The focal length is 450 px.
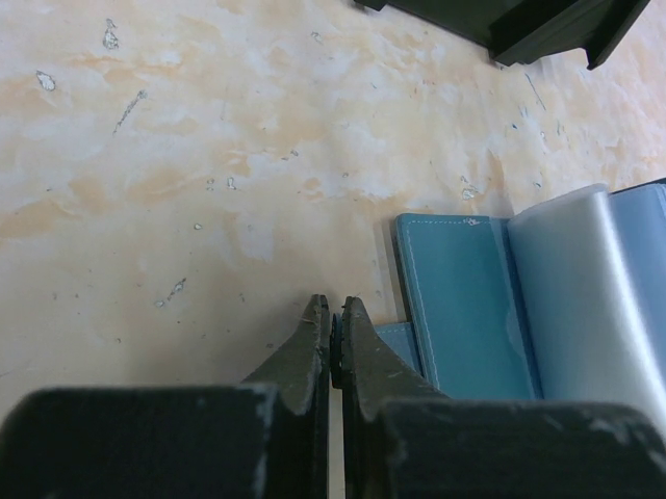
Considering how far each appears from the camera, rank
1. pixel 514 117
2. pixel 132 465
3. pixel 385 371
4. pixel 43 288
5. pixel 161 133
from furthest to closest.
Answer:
pixel 514 117 > pixel 161 133 > pixel 43 288 > pixel 385 371 > pixel 132 465

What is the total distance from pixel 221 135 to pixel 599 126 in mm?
263

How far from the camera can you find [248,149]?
0.155 metres

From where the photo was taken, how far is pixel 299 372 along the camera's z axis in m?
0.084

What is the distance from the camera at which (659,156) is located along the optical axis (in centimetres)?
33.6

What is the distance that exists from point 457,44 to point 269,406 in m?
0.242

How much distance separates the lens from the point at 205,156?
0.146m

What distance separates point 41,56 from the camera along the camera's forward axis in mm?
127

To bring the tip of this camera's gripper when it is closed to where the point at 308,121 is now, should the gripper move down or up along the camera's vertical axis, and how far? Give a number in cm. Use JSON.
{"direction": "up", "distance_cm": 6.8}

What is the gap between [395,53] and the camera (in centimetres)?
20.5

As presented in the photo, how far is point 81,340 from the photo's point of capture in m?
0.116

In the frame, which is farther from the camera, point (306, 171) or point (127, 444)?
point (306, 171)

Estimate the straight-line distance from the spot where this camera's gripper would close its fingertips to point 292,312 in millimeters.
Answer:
15

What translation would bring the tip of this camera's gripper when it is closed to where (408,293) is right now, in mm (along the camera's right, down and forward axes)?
(28, -2, 24)

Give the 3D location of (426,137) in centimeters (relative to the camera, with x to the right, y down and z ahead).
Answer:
(4.2, -5.1, 20.3)

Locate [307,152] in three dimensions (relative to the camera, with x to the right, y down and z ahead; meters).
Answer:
(-0.009, -0.036, 0.167)

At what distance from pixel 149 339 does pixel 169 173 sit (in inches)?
1.98

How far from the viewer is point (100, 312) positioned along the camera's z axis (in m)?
0.120

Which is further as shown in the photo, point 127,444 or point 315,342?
point 315,342

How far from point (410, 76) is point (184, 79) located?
10.6cm

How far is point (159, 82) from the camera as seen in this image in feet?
0.471

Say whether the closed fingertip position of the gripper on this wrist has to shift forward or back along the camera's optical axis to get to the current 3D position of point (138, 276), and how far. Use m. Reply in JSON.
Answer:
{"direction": "back", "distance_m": 0.022}

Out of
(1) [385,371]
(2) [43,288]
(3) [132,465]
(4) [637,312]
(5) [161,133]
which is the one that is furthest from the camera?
(4) [637,312]

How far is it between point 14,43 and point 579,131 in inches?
11.36

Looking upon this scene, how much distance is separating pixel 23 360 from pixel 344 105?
138mm

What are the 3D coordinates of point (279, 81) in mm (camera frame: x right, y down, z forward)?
(-20, -63, 168)

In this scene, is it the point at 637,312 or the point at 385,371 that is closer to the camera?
the point at 385,371
